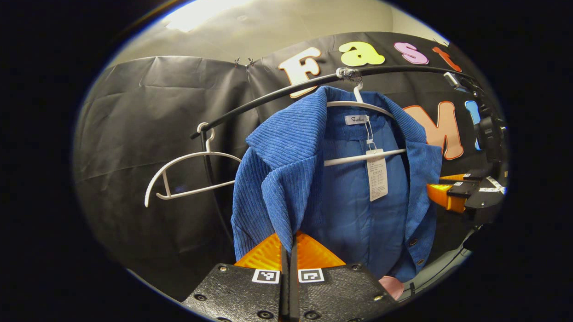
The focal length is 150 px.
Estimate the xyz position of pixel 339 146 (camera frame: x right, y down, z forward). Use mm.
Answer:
(73, -22, 192)

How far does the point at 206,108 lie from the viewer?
0.538 m

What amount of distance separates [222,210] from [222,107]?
530 millimetres

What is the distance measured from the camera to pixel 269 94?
0.248m

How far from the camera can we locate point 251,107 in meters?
0.271

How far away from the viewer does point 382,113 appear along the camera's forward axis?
0.658ft

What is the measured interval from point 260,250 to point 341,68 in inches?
11.66

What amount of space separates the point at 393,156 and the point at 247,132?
62.8 centimetres

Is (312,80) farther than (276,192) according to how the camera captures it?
Yes

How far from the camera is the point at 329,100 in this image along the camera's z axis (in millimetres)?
178

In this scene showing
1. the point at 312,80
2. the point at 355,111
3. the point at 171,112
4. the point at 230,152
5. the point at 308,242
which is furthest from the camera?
the point at 230,152

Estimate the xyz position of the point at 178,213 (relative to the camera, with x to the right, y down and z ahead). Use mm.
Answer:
(-363, 198, 365)

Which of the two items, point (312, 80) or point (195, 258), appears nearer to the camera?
point (312, 80)

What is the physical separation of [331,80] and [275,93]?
0.340 feet

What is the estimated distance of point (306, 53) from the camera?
59.2 centimetres

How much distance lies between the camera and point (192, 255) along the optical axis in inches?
13.28

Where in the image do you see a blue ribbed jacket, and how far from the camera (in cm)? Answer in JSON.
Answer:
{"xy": [344, 188], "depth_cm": 19.0}

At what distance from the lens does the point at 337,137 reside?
0.192 metres

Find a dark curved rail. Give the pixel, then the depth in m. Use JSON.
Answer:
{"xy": [272, 95], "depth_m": 0.247}

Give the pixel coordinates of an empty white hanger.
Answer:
[188,176]
